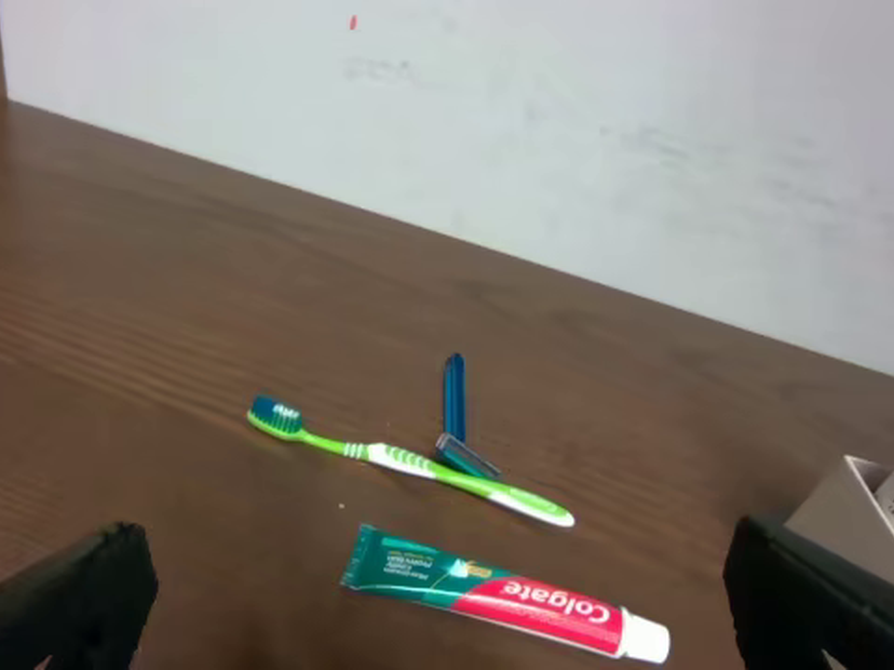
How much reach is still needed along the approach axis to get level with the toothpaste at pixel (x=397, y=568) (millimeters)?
125

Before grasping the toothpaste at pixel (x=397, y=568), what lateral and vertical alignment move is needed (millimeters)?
12 to the left and 138 down

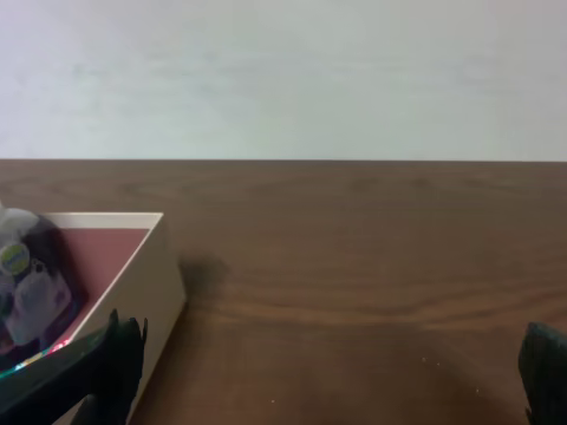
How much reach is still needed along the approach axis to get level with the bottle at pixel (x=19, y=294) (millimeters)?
151

